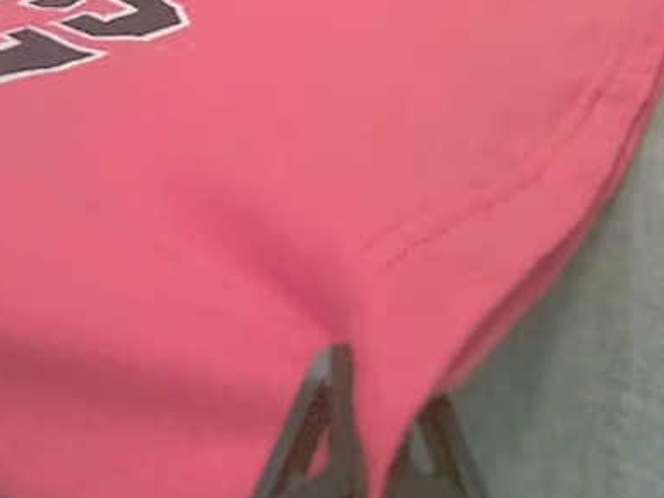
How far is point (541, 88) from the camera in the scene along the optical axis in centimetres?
24.6

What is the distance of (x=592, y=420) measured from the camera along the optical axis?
19.0 cm

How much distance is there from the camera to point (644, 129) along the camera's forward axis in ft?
0.82

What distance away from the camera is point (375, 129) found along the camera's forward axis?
0.712 ft

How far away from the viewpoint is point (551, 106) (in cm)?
23.9
